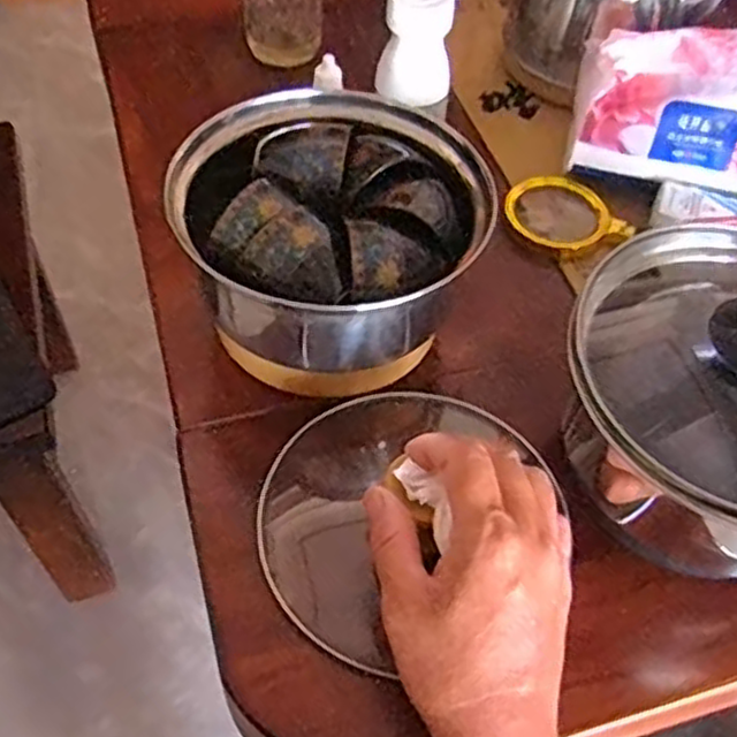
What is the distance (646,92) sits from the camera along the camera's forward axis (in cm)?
53.2

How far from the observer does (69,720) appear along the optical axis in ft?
3.212

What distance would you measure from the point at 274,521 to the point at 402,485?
0.128 meters

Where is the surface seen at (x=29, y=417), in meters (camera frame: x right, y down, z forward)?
(-0.315, 0.046, 0.759)

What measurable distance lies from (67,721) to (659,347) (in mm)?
864

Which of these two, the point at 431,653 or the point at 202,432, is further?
the point at 202,432

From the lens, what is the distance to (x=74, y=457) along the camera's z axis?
117.3 cm

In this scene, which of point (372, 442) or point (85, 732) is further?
point (85, 732)

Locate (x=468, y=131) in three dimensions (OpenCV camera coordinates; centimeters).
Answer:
(7.8, -18.4, 64.1)

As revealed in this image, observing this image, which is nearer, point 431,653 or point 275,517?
point 431,653

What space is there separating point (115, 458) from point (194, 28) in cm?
69.8

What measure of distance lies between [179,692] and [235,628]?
0.703m

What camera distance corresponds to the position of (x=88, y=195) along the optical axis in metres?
1.530

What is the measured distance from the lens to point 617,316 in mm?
458

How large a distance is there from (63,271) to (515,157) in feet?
3.456

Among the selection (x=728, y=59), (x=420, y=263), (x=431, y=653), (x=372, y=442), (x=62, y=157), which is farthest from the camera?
(x=62, y=157)

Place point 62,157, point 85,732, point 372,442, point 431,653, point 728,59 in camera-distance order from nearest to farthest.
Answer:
point 431,653
point 372,442
point 728,59
point 85,732
point 62,157

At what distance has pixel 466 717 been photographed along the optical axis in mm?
309

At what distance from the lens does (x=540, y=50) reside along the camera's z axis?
643 mm

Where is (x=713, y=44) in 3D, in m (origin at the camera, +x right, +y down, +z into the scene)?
(0.217, -0.204, 0.519)

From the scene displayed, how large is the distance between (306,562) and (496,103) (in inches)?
15.11

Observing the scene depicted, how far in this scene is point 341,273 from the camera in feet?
1.287

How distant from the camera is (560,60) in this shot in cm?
63.6
